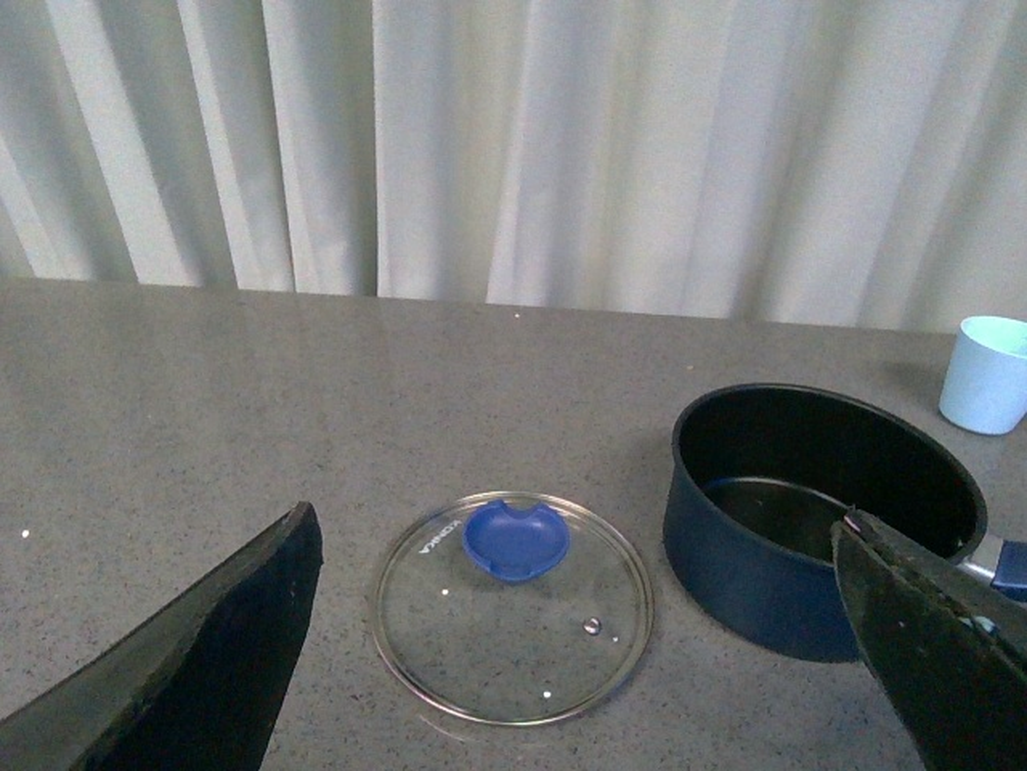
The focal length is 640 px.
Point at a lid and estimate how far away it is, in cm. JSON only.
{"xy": [509, 603], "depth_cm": 38.3}
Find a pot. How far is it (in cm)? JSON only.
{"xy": [819, 513], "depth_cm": 45.5}
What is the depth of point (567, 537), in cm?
36.0
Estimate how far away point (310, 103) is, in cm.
63.0
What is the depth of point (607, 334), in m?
0.696
